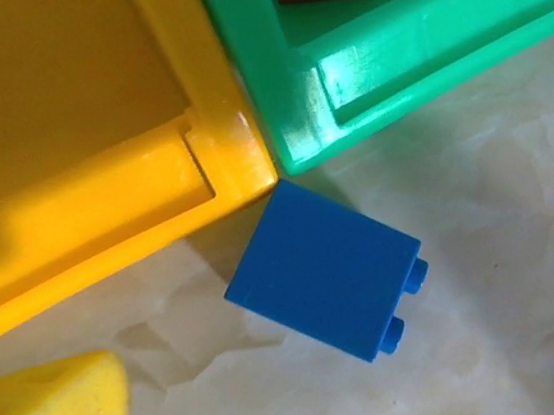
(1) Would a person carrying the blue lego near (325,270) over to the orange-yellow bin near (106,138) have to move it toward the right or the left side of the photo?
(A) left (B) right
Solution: (A) left
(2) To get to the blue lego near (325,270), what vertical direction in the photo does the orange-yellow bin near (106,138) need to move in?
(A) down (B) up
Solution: (A) down
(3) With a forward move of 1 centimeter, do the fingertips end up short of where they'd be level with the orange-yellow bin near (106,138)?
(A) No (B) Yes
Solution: (B) Yes
